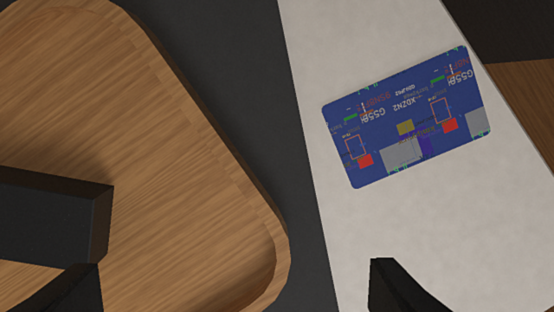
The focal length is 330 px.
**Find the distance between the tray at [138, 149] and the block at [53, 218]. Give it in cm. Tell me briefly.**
About 5.4 centimetres apart.

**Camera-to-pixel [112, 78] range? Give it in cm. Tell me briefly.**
Close to 17.5 centimetres.

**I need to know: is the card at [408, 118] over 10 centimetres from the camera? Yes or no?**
yes

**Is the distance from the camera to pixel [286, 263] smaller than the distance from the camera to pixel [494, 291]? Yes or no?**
yes

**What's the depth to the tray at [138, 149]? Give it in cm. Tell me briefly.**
Somewhere near 18.4 centimetres.

